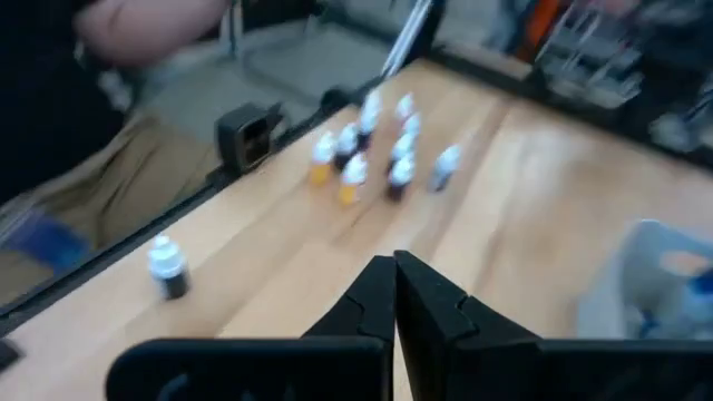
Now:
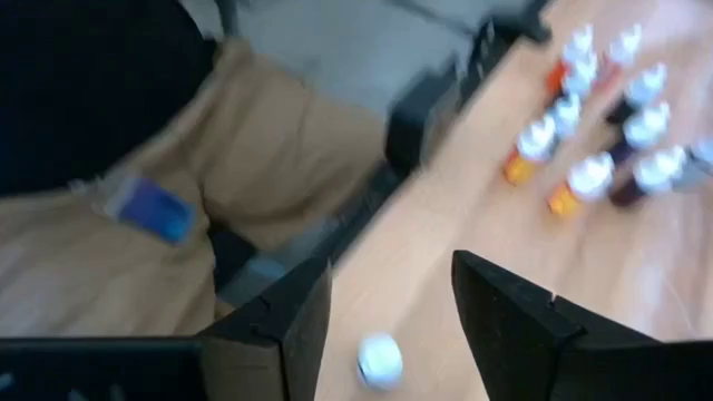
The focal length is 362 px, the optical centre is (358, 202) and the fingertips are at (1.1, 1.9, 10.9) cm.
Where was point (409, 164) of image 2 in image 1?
[233, 165]
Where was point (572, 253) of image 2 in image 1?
[348, 225]
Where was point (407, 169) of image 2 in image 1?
[239, 174]
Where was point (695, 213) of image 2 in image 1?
[442, 206]
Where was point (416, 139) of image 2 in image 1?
[231, 141]
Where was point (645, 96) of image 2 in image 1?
[407, 129]
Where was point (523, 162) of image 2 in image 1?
[318, 166]
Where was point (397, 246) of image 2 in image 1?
[215, 217]
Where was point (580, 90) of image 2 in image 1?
[367, 128]
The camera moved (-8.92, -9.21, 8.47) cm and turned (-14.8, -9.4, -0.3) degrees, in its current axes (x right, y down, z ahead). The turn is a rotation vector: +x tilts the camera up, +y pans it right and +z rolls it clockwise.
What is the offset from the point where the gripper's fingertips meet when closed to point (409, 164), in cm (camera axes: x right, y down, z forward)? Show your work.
Same point in image 1: (233, 165)
Lens distortion: small
Without the rotation = (233, 165) rotated by (14.8, 9.4, 0.3) degrees = (292, 69)
Disparity in x = 292 - 409 = -117 px
Pixels from centre = 292 - 358 = -66 px
Depth = (focal length · move right - pixels from centre · move ahead) / disparity = (362 · (-8.92) - (-66) · 8.47) / (-117) = (-3229.04 - (-559.02)) / (-117) = -2670.02 / (-117) = 22.8 cm
Right of the camera = (x - centre x) · depth / focal length = (409 - 358) · 22.8 / 362 = 3.2 cm
Down from the camera = (y - centre y) · depth / focal length = (164 - 202) · 22.8 / 362 = -2.4 cm
From the fingertips = (right, down, depth) - fingertips = (3.2, -2.4, 22.8) - (1.1, 1.9, 10.9) = (2.1, -4.3, 11.9) cm
Between the fingers? no
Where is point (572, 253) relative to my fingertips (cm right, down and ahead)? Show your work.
Same point in image 1: (348, 225)
Lens distortion: small
Without the rotation = (348, 225) rotated by (14.8, 9.4, 0.3) degrees = (409, 130)
Disparity in x = 409 - 572 = -163 px
Pixels from centre = 409 - 358 = 51 px
Depth = (focal length · move right - pixels from centre · move ahead) / disparity = (362 · (-8.92) - 51 · 8.47) / (-163) = (-3229.04 - 431.97) / (-163) = -3661.01 / (-163) = 22.5 cm
Right of the camera = (x - centre x) · depth / focal length = (572 - 358) · 22.5 / 362 = 13.3 cm
Down from the camera = (y - centre y) · depth / focal length = (253 - 202) · 22.5 / 362 = 3.2 cm
From the fingertips = (right, down, depth) - fingertips = (13.3, 3.2, 22.5) - (1.1, 1.9, 10.9) = (12.2, 1.3, 11.6) cm
Between the fingers? no
